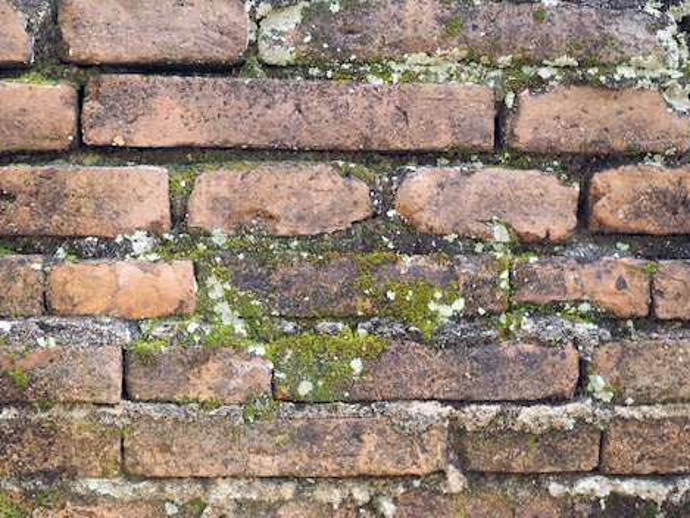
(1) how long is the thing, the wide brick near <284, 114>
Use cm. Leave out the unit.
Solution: 26
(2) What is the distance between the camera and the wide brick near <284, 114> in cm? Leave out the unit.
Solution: 73
